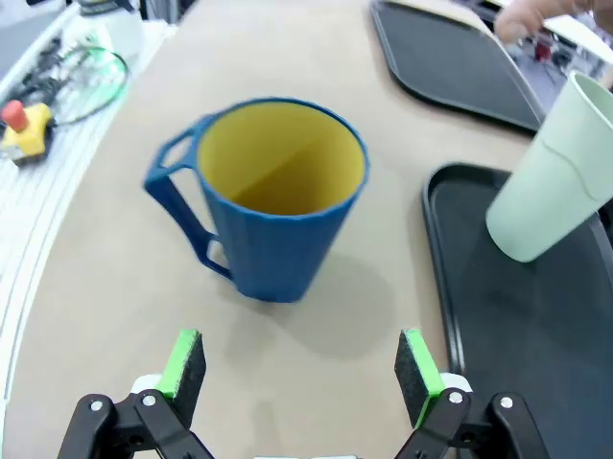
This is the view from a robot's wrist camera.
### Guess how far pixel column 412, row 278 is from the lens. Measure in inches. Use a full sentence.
From the viewpoint of this photo, pixel column 412, row 278 is 10.2 inches away.

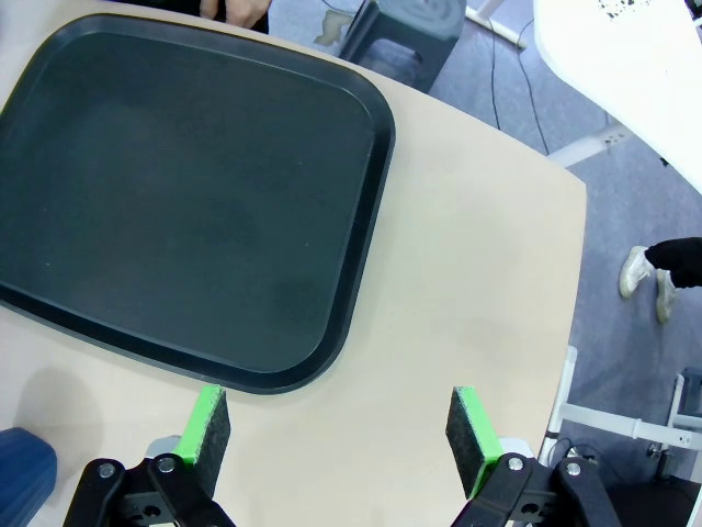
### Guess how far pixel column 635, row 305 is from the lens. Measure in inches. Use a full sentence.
From the viewpoint of this photo, pixel column 635, row 305 is 58.7 inches away.

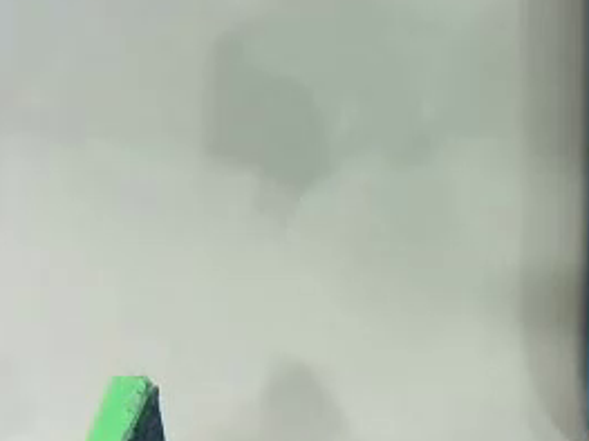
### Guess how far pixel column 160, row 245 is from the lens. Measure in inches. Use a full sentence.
From the viewpoint of this photo, pixel column 160, row 245 is 8.2 inches away.

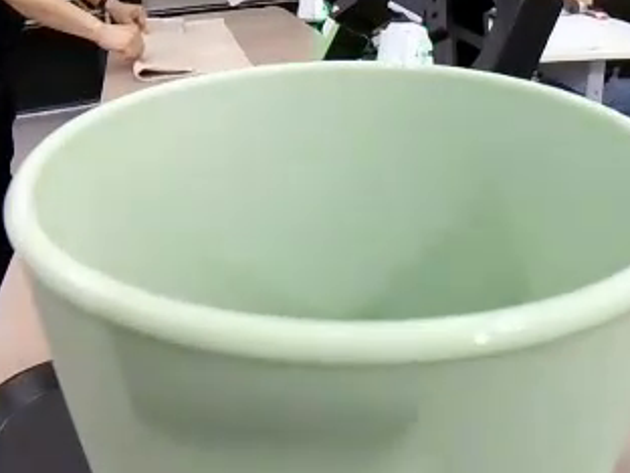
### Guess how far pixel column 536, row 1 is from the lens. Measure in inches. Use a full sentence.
From the viewpoint of this photo, pixel column 536, row 1 is 11.4 inches away.

